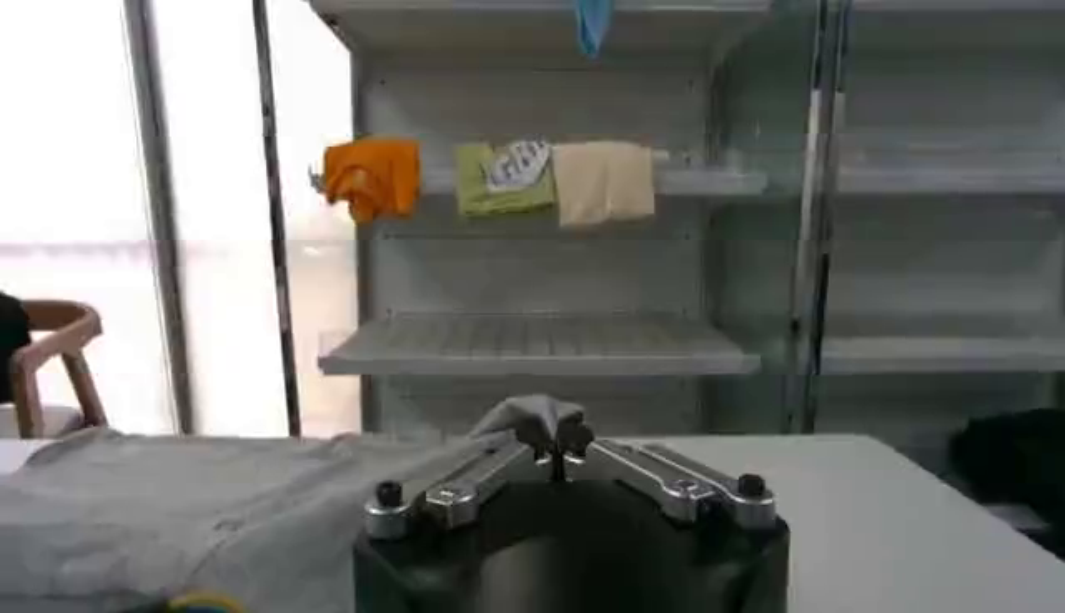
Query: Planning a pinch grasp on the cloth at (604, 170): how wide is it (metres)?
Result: 0.183 metres
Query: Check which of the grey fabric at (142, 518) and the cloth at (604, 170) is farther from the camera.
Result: the cloth
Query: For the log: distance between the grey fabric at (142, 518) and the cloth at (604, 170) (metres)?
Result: 0.886 metres
